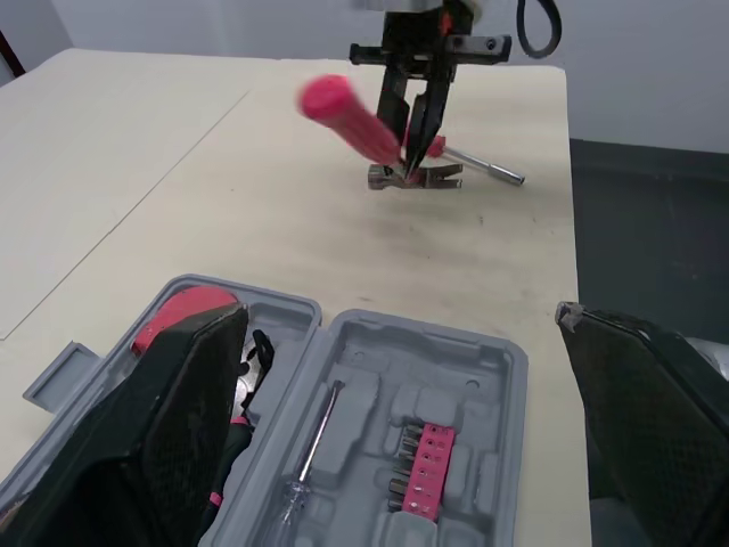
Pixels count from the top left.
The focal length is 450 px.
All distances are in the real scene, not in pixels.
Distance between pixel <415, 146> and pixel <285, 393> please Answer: About 17.1 cm
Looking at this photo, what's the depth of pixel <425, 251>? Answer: About 34.7 cm
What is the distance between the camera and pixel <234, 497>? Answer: About 21.4 cm
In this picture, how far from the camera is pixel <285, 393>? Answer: About 24.9 cm
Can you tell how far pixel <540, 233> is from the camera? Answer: About 35.1 cm
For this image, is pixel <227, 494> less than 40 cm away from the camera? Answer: Yes
